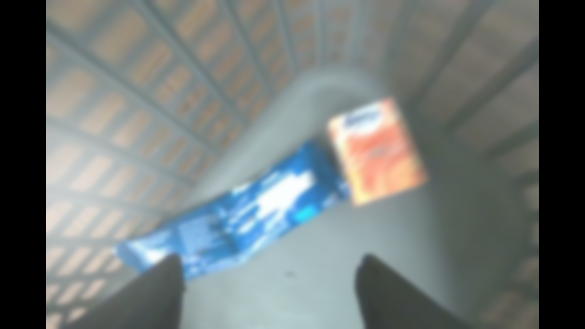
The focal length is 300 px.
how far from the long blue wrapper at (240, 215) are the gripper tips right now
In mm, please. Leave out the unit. 157
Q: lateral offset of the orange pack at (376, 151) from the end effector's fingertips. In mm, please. 84 right
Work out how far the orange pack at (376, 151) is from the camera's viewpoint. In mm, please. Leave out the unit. 229
